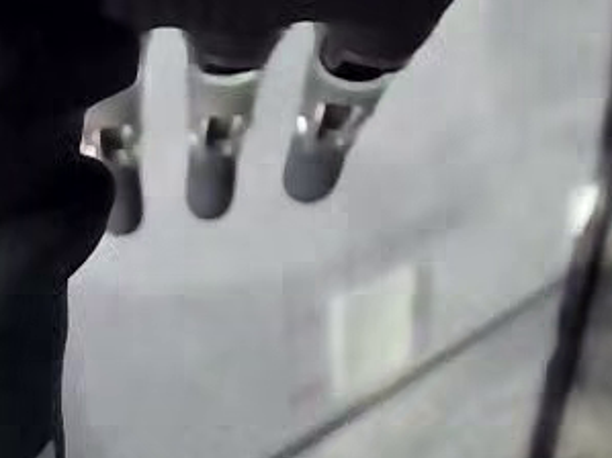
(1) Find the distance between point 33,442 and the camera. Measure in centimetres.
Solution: 6.6 cm
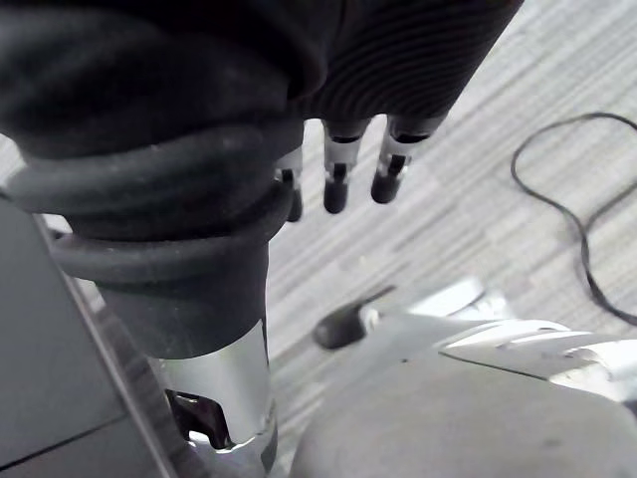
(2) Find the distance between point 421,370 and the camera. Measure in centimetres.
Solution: 16.7 cm
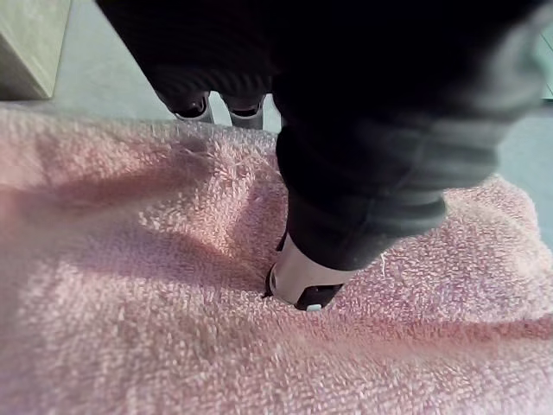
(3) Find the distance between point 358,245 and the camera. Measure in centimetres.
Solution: 7.2 cm
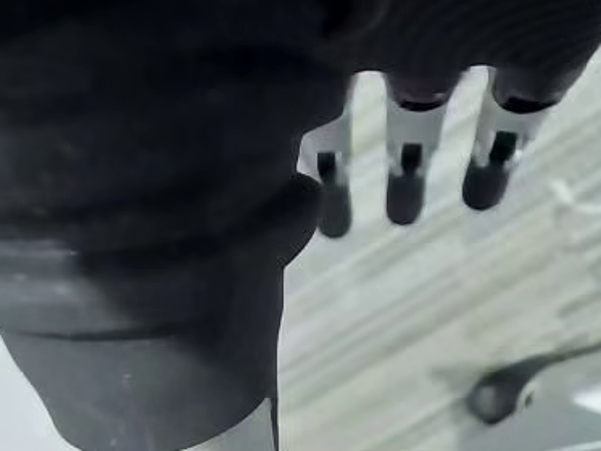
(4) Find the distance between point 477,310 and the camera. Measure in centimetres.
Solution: 60.5 cm
